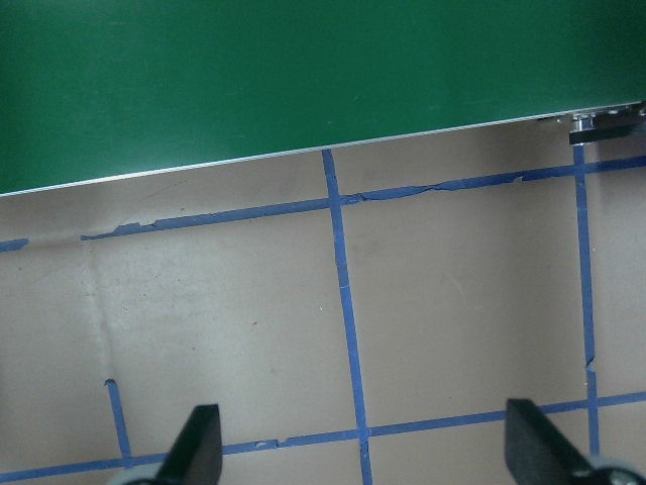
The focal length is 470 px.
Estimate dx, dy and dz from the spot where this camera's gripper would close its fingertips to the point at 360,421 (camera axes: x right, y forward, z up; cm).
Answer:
(2.5, 32.2, -12.6)

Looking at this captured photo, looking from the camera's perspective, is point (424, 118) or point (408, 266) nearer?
point (424, 118)

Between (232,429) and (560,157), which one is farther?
(232,429)

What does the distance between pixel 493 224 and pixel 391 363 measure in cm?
17.0

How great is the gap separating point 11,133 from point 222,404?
309 millimetres

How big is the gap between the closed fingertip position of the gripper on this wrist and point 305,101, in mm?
269

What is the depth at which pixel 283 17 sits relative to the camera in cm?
36.1

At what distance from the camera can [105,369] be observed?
1.550 feet

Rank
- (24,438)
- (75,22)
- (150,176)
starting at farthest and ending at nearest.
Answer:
(24,438) → (150,176) → (75,22)

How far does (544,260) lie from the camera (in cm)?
46.1

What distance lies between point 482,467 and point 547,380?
0.11m

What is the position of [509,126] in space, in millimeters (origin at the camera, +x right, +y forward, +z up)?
(174, 444, 110)

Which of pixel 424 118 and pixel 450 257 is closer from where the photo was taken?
pixel 424 118

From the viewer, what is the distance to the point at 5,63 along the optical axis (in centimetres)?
36.4

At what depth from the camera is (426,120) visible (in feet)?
1.22

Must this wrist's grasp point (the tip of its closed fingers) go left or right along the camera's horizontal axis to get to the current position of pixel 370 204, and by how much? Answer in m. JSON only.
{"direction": "right", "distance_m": 0.032}

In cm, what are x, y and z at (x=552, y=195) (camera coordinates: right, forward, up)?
(22.0, 45.3, 4.5)

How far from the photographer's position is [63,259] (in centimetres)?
45.8

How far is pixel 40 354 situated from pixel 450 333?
412 mm

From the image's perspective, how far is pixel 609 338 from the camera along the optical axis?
0.47m

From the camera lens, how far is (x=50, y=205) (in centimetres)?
45.1

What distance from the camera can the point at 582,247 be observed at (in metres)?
0.46

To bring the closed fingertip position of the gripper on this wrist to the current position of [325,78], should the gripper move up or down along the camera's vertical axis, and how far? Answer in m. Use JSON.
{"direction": "up", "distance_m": 0.186}

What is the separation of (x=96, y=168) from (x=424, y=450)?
1.350ft

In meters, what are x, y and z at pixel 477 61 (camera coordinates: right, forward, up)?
(0.119, 0.366, 0.142)

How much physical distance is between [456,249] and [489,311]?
7.2 centimetres

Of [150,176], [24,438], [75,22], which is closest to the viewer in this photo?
[75,22]
